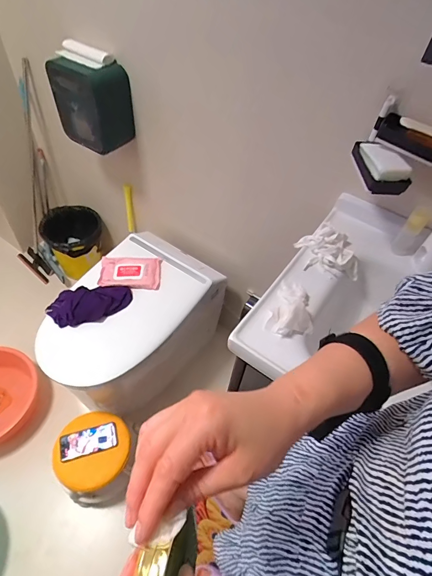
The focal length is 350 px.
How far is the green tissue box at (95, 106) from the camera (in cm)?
111.6
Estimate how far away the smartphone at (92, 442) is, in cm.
109.4
